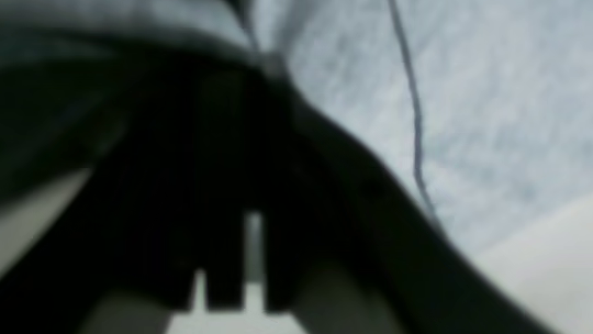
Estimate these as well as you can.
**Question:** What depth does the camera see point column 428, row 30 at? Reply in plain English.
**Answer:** From the lens, point column 428, row 30 is about 148 mm away.

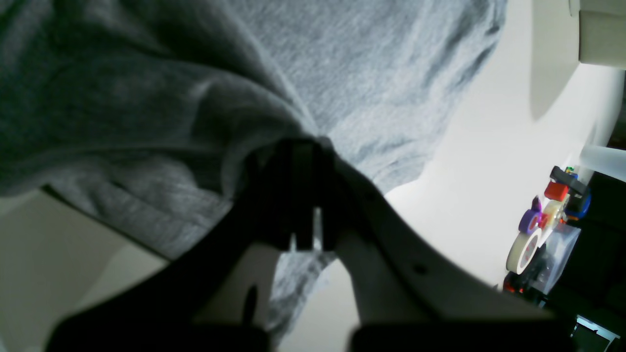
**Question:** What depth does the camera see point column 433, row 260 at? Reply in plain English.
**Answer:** From the lens, point column 433, row 260 is about 61 mm away.

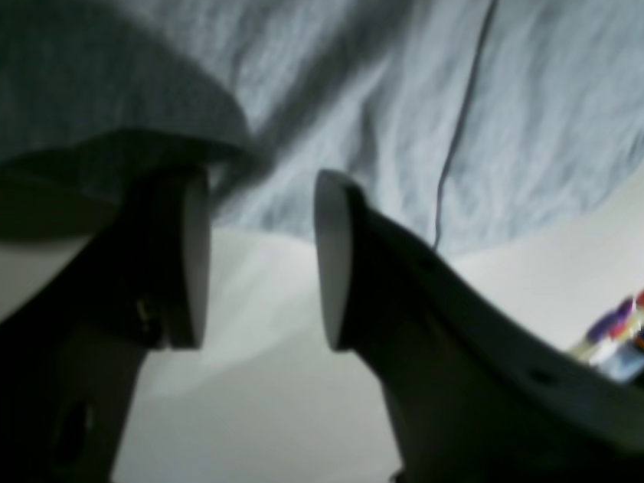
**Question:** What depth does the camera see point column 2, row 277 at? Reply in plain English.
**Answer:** From the lens, point column 2, row 277 is about 105 mm away.

